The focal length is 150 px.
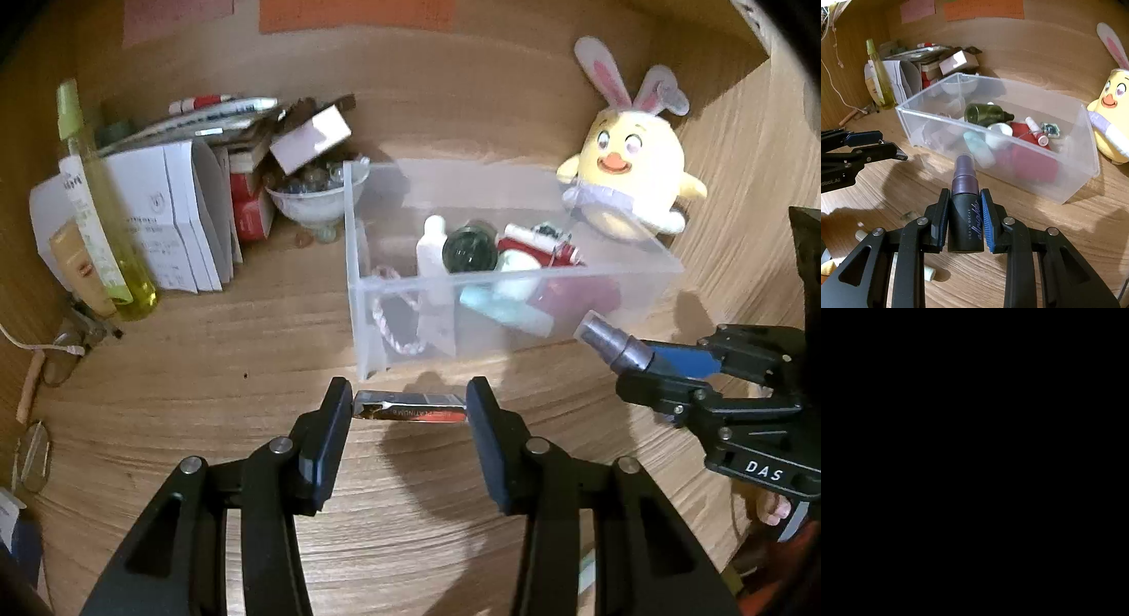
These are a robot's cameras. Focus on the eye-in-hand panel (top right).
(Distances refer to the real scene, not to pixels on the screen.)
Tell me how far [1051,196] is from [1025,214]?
3.9cm

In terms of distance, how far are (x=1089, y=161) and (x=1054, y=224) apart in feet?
0.266

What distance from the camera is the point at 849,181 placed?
0.287ft

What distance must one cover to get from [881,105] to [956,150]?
32.7 cm

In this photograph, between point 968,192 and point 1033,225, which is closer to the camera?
point 968,192

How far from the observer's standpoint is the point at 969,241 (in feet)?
0.264

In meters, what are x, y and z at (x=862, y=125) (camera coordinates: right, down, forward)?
(-0.306, -0.081, 0.308)

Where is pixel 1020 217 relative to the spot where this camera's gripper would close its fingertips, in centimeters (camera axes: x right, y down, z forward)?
(6.1, 3.2, 2.2)

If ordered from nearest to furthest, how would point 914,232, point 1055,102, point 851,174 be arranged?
point 914,232 < point 851,174 < point 1055,102

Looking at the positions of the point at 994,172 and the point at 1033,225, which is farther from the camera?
the point at 994,172

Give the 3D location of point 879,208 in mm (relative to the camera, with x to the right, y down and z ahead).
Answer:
(-127, 73, 155)

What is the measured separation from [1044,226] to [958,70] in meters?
0.349

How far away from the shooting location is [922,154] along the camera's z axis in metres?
0.222

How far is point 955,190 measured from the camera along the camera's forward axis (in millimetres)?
110

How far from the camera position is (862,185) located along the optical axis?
17.9cm

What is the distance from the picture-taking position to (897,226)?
0.141 meters

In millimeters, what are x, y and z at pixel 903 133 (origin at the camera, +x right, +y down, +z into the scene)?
(-142, -42, 266)

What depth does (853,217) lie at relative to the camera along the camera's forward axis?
0.140 m

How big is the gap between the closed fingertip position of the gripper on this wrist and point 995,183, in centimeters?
6.5

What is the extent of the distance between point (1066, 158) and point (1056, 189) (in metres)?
0.047

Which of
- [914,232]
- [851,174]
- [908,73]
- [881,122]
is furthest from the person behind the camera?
[881,122]

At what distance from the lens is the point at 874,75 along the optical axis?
273mm

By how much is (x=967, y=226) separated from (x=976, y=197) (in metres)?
0.025

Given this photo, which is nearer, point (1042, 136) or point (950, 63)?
point (1042, 136)

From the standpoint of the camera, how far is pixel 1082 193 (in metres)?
0.161

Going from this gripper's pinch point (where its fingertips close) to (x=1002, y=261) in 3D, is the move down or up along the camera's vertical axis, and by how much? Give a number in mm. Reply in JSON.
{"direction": "down", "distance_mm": 68}

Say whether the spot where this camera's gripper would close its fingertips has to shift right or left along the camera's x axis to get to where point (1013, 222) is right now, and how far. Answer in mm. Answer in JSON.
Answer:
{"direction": "right", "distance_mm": 31}
